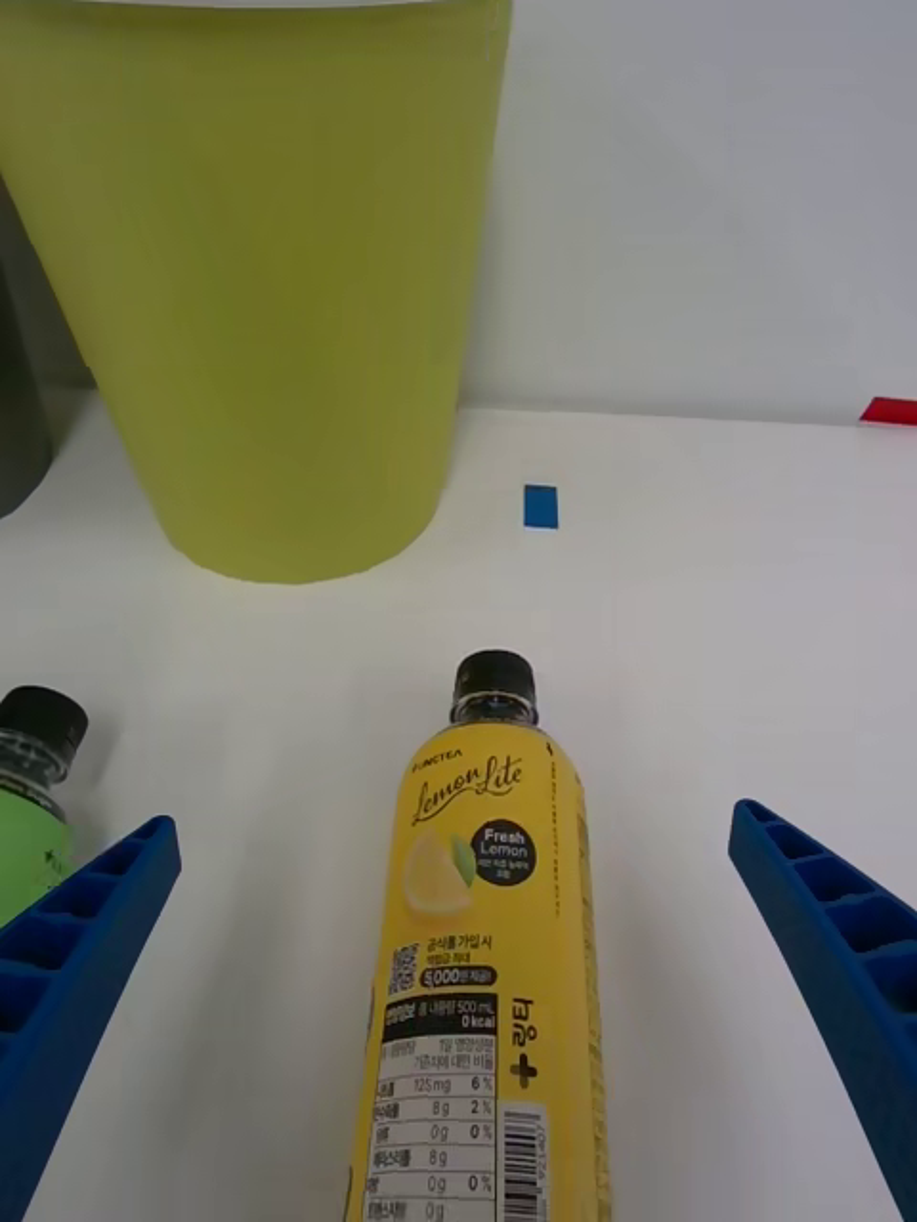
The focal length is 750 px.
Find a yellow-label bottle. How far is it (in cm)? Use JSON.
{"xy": [486, 955], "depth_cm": 18.9}
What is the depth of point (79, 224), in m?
0.24
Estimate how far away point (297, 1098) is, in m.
0.22
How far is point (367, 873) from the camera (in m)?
0.27
